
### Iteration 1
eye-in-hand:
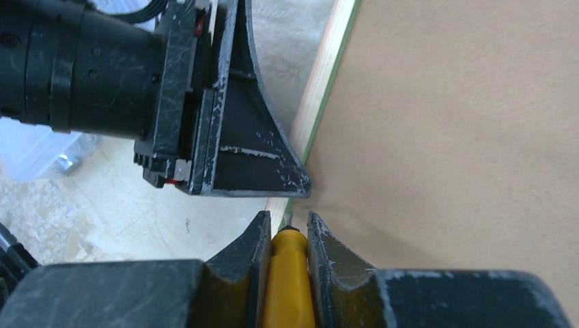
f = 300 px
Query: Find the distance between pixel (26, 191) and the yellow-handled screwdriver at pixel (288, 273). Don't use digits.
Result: three hundred seventy-eight millimetres

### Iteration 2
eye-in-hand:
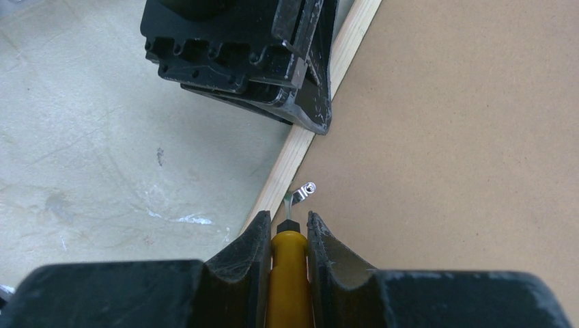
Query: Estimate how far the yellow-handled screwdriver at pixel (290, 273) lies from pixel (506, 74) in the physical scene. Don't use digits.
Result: two hundred seven millimetres
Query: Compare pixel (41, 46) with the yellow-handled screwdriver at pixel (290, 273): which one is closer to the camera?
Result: the yellow-handled screwdriver at pixel (290, 273)
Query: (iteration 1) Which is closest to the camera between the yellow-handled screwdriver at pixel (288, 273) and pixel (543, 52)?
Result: the yellow-handled screwdriver at pixel (288, 273)
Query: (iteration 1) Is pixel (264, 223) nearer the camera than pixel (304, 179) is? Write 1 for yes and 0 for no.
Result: 1
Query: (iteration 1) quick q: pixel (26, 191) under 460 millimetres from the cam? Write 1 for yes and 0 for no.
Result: 1
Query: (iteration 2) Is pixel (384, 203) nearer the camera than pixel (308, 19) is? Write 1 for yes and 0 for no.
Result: 0
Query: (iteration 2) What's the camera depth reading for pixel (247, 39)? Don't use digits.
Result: ninety-seven millimetres
